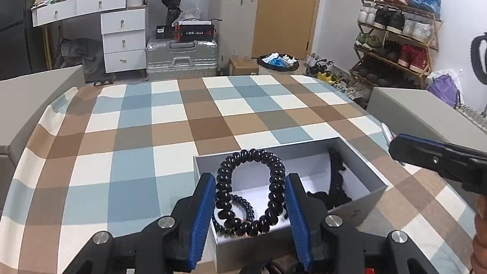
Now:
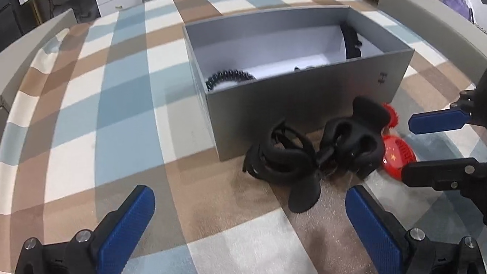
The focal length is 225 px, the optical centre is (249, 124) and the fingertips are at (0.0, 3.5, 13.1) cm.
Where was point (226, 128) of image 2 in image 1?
[226, 256]
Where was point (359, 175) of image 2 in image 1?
out of view
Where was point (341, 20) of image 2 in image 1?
[329, 147]
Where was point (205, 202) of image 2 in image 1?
out of view
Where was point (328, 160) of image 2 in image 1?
out of view
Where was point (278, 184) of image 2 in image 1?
out of view
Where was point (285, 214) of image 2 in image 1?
out of view
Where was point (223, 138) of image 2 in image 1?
[222, 261]
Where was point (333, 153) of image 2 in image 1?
out of view
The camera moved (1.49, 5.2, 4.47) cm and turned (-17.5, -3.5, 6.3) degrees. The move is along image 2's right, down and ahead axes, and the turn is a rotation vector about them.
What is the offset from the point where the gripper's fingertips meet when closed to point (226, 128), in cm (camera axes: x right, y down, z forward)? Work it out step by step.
In image 1: (226, 256)
Lens distortion: too large to triangulate
Depth ≈ 13.3 cm
Right of the camera = (x − centre x) × depth ÷ focal length = (226 − 249) × 13.3 ÷ 225 = -1.4 cm
Down from the camera = (y − centre y) × depth ÷ focal length = (128 − 124) × 13.3 ÷ 225 = 0.2 cm
Offset = (right, down, depth) − fingertips = (-1.4, 0.2, 13.3) − (0.0, 3.5, 13.1) = (-1.4, -3.3, 0.2) cm
Between the fingers? no
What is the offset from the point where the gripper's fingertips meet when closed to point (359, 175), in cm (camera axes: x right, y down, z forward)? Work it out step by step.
In image 1: out of view, so can't triangulate
Depth ≈ 13.5 cm
Right of the camera ≈ 7.3 cm
Down from the camera ≈ 3.4 cm
Offset = (right, down, depth) − fingertips = (7.3, 3.4, 13.5) − (0.0, 3.5, 13.1) = (7.3, -0.1, 0.4) cm
Between the fingers? no
